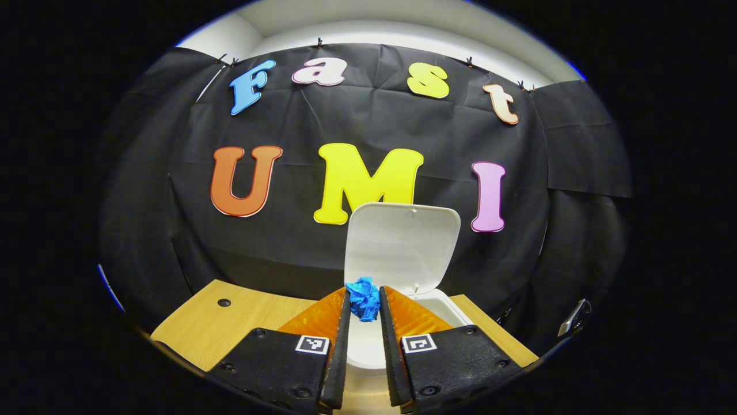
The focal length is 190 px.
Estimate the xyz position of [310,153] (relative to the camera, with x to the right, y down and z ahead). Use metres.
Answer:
(-0.174, -0.192, 0.510)

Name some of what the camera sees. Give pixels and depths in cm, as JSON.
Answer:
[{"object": "blue crumpled paper", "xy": [363, 305], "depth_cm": 11.7}, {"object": "white garbage bin", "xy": [446, 305], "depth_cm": 24.9}]

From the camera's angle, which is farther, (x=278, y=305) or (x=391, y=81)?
(x=391, y=81)

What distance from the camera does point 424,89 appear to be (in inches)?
21.53

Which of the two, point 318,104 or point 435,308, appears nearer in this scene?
point 435,308

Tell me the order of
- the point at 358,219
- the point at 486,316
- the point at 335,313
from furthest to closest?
the point at 486,316
the point at 358,219
the point at 335,313

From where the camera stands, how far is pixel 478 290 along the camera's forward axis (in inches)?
22.08

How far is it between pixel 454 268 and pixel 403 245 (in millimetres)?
428

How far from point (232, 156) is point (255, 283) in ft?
1.678

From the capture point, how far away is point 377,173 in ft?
1.722

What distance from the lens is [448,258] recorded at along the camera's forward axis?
0.273 metres

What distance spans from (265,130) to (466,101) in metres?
0.787

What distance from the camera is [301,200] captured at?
0.505m

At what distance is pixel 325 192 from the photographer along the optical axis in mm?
513

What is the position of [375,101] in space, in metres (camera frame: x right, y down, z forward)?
(0.027, -0.428, 0.532)

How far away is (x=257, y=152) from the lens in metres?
0.489

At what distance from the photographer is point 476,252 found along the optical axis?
545mm

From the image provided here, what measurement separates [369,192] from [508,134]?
635 millimetres
